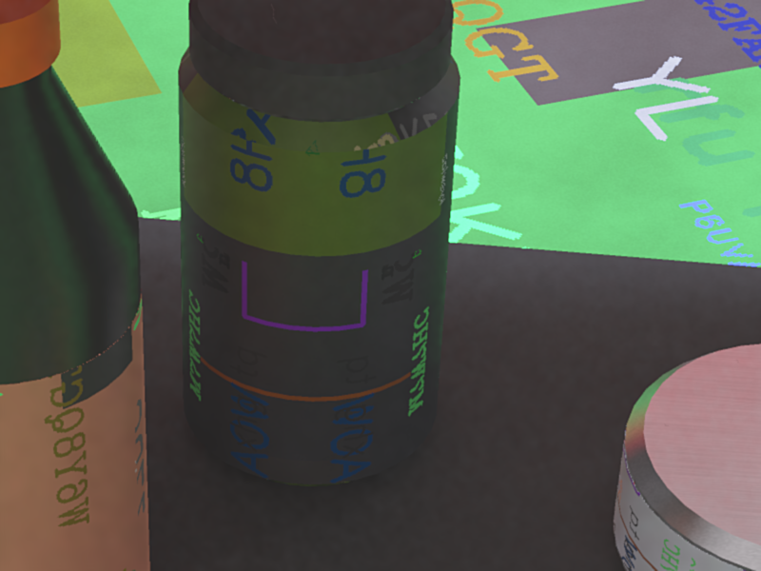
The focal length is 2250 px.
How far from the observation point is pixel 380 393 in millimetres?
547

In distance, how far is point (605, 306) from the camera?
632mm

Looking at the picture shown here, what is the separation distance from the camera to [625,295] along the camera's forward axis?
636 millimetres

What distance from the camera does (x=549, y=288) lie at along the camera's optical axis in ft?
2.091

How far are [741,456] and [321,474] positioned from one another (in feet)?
0.339

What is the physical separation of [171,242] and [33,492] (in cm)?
20.7

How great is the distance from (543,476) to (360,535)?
5.2cm

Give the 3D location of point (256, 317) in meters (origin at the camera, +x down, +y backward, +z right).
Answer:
(0.007, -0.531, -0.029)

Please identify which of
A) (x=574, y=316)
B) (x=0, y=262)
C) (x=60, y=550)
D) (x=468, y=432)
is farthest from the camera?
(x=574, y=316)

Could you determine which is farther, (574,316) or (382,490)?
(574,316)

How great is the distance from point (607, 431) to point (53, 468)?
0.618ft

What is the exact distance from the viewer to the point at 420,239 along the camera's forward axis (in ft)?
1.731

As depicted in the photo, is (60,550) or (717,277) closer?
(60,550)

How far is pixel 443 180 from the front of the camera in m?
0.527

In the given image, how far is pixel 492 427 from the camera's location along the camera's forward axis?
588 millimetres

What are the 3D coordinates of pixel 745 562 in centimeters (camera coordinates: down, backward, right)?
(6.2, -50.5, 8.2)

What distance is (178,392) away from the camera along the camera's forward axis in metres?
0.594

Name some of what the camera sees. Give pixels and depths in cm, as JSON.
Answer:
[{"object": "jar", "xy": [315, 230], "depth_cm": 51.2}]
